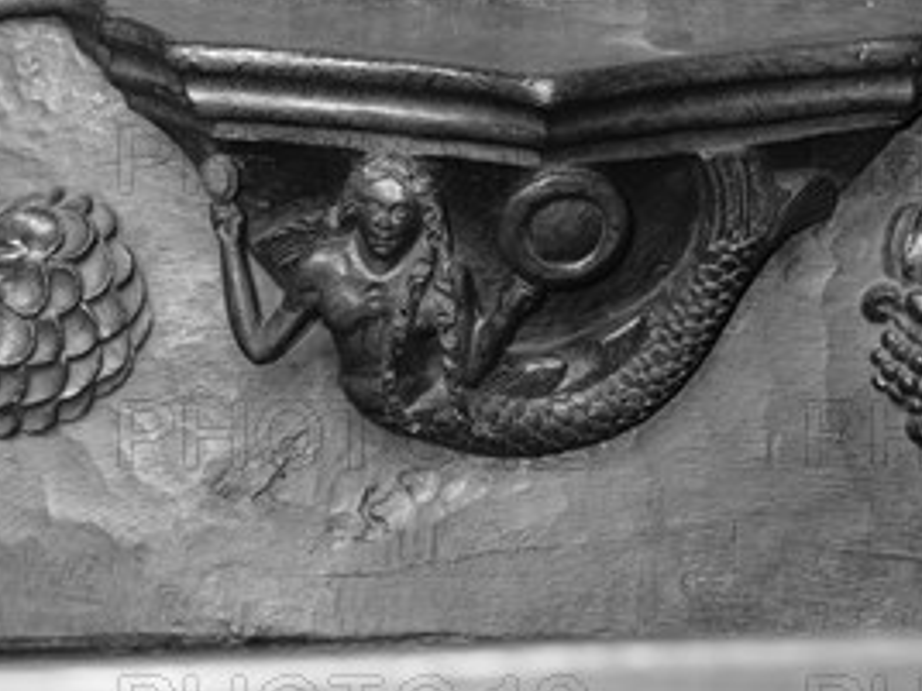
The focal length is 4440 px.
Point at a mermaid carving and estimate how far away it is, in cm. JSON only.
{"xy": [473, 338], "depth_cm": 176.4}
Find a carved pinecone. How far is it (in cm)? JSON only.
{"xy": [18, 307], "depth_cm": 178.2}
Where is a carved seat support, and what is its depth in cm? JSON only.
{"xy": [510, 166], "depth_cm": 173.9}
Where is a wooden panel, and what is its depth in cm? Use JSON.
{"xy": [459, 527], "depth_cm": 179.2}
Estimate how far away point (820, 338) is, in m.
1.801
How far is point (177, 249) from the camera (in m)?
1.792
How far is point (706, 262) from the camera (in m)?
1.771
